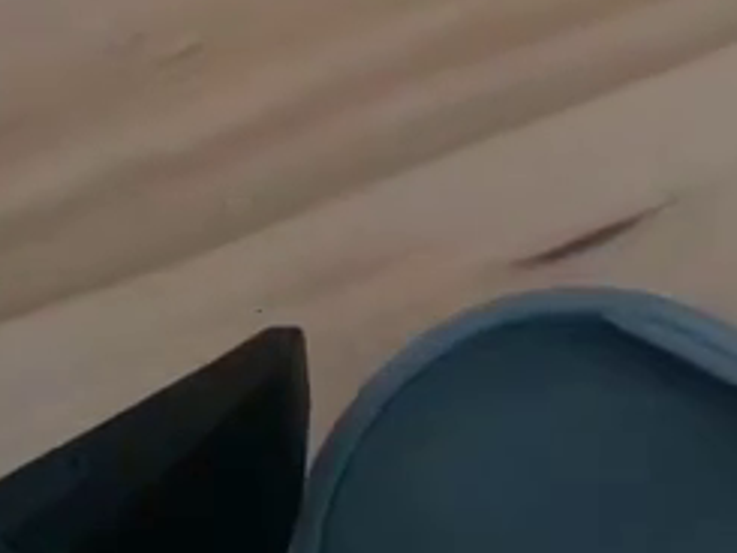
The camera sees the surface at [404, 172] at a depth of 17.0 cm.
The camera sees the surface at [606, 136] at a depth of 16.4 cm.
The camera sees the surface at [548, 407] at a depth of 12.9 cm.
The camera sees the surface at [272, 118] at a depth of 17.4 cm.
